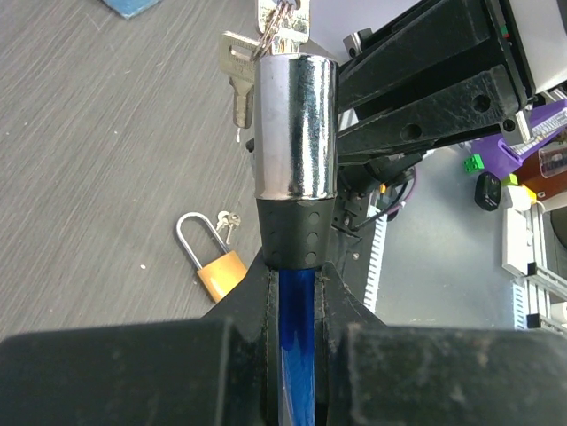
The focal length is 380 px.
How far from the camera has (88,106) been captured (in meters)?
0.488

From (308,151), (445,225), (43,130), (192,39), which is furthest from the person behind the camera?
(445,225)

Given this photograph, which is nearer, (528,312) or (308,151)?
(308,151)

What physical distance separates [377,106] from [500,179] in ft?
2.544

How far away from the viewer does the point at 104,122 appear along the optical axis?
490 millimetres

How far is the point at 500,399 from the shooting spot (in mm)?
32

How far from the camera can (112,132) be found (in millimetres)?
490

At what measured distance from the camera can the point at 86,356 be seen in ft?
0.124

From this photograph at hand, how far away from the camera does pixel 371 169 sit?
22.82 inches

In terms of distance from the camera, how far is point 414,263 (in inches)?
25.45

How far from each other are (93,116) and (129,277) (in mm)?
205

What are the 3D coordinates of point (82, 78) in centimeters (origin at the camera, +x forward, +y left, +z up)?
(49.7, 25.1, 16.9)

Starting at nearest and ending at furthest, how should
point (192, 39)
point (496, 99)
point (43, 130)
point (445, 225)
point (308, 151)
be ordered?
point (308, 151), point (496, 99), point (43, 130), point (192, 39), point (445, 225)

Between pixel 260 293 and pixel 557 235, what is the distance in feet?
10.218

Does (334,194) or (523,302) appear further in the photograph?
(523,302)

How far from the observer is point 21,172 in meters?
0.430

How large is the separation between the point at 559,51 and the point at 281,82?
0.124m

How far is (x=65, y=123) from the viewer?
46.9 cm

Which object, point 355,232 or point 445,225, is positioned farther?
point 445,225

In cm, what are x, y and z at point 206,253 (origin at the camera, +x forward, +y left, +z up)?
(49.1, 9.6, -5.1)

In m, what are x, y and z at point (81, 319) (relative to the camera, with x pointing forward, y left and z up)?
(0.407, 0.208, -0.109)

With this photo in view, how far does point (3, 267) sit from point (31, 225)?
0.048m

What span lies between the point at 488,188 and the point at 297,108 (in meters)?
0.806
